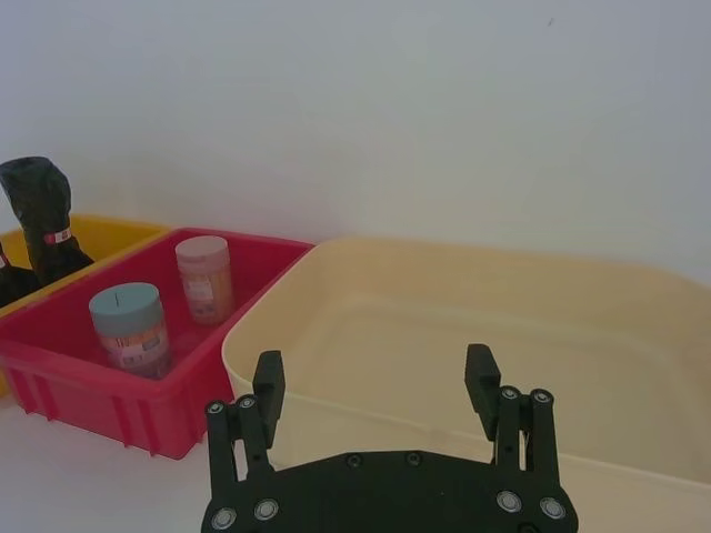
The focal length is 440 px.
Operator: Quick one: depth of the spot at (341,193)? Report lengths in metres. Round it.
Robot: 0.46m
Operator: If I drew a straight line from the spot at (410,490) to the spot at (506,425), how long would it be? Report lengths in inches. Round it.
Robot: 2in
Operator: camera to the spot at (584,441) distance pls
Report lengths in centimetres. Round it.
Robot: 31cm
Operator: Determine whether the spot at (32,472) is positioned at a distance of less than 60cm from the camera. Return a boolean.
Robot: true
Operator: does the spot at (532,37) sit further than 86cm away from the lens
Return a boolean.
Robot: false
